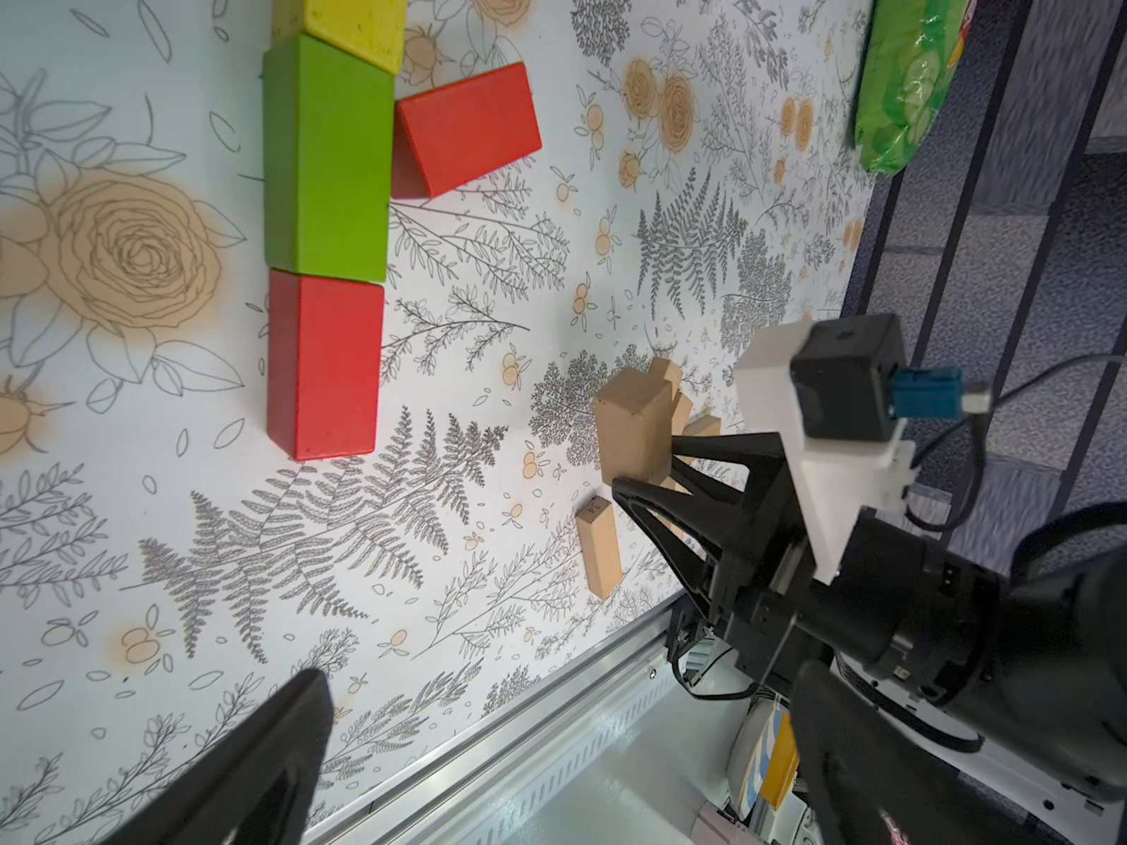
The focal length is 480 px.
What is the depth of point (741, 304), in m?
0.432
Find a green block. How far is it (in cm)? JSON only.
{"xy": [329, 95], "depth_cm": 13.9}
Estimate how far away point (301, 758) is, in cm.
8.6
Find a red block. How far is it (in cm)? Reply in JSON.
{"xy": [465, 127], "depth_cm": 17.1}
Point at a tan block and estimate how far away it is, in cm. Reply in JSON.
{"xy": [596, 523], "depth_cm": 32.7}
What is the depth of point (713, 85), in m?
0.320
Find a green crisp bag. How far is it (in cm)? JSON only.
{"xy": [920, 30], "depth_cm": 44.3}
